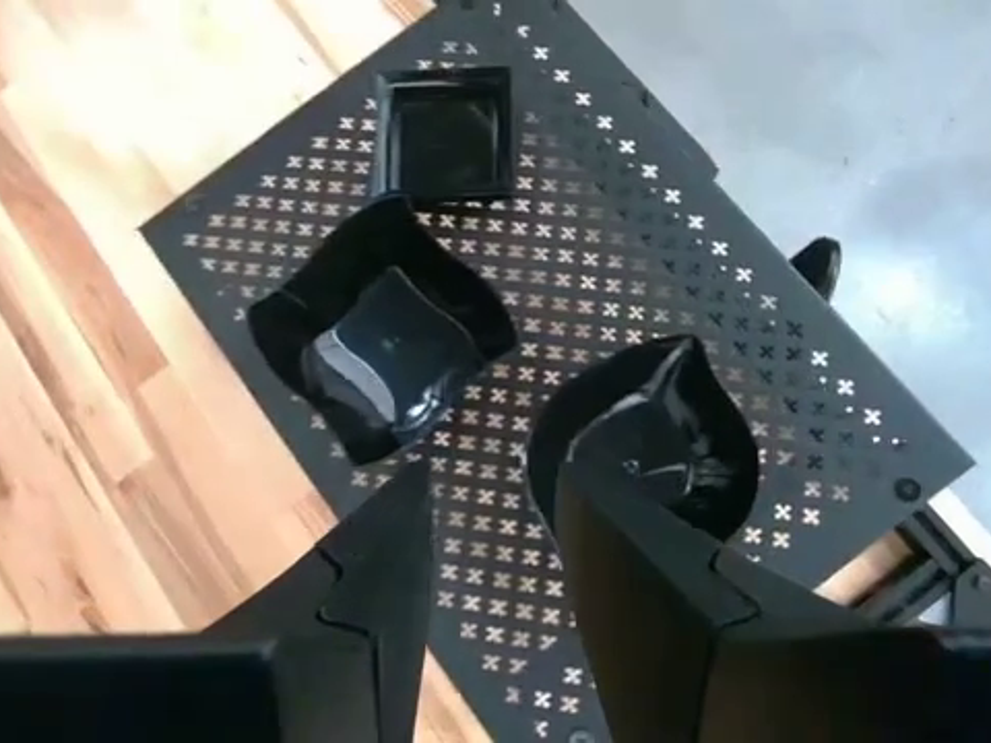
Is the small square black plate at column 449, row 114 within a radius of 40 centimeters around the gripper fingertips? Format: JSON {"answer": true}
